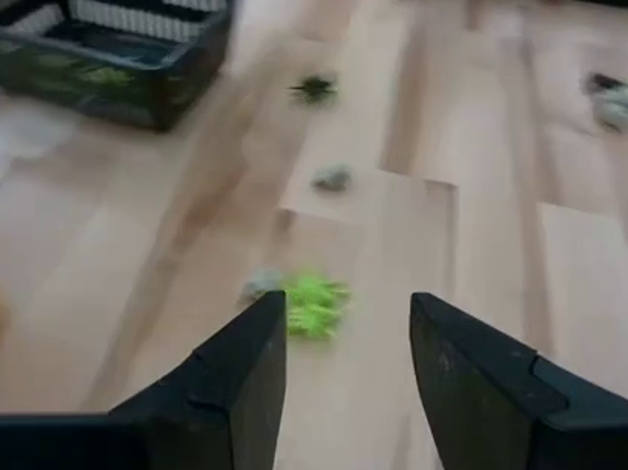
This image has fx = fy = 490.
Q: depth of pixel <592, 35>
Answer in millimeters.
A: 395
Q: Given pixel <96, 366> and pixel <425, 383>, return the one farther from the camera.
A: pixel <96, 366>
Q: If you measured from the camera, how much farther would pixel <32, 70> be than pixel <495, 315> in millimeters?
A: 48
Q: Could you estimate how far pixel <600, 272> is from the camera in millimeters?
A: 235
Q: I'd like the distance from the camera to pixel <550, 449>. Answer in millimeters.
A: 57
